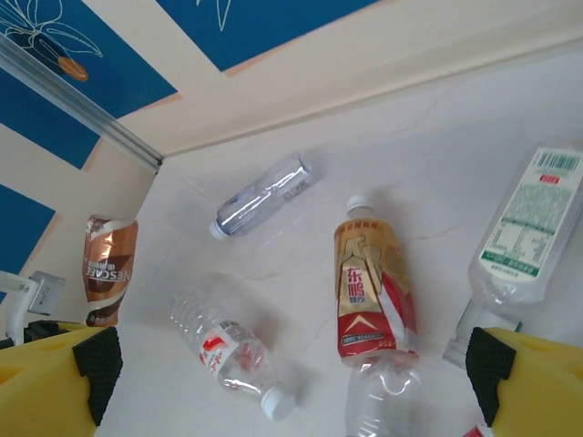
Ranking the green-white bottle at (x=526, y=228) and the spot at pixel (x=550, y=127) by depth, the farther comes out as the spot at pixel (x=550, y=127).
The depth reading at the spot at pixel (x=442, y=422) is 299 millimetres.
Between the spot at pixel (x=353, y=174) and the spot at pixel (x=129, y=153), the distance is 640 millimetres.
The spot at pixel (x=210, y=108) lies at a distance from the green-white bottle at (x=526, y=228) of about 596 millimetres.
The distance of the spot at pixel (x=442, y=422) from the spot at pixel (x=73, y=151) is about 855 millimetres.
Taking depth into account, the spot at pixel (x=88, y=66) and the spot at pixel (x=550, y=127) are 769 millimetres apart.
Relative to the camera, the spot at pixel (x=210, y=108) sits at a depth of 710 millimetres.
